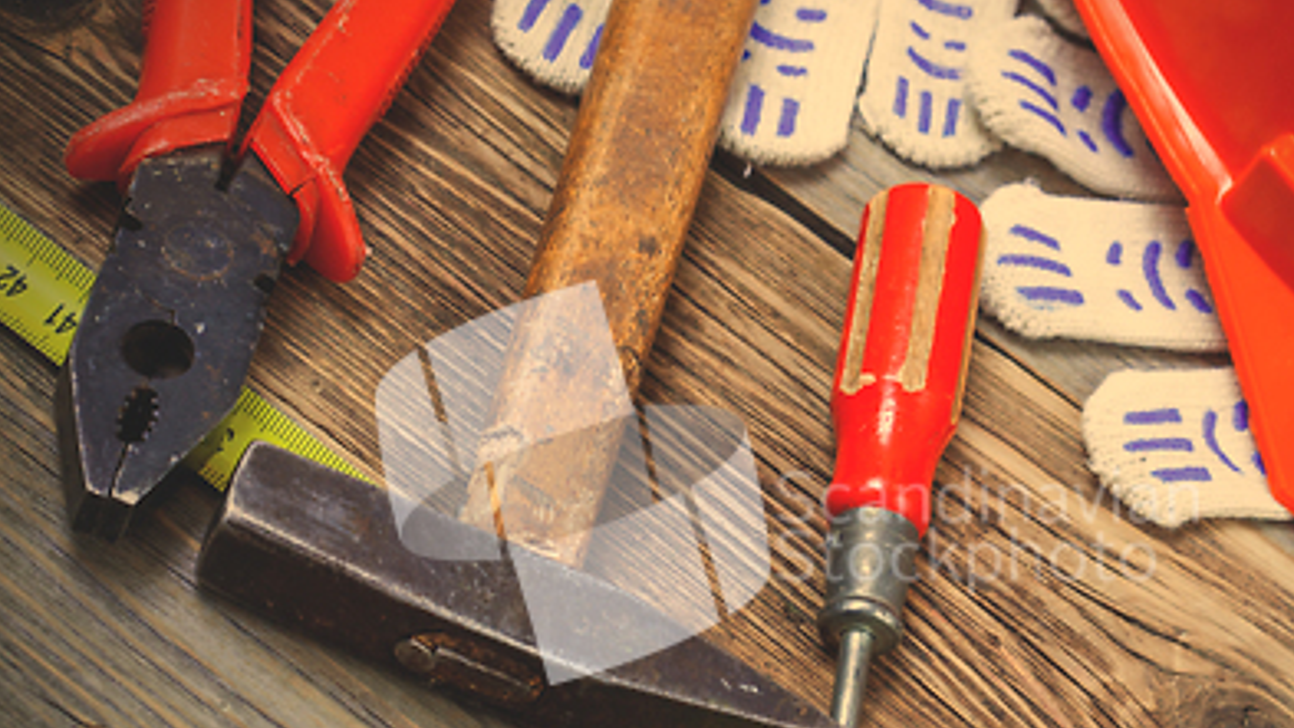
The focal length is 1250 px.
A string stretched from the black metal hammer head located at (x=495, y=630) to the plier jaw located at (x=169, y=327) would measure 6.4 cm.
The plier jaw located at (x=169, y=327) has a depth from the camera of 17.7 cm.
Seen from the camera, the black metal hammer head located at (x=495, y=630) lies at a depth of 17.0 cm.
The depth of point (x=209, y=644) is 18.4 cm.
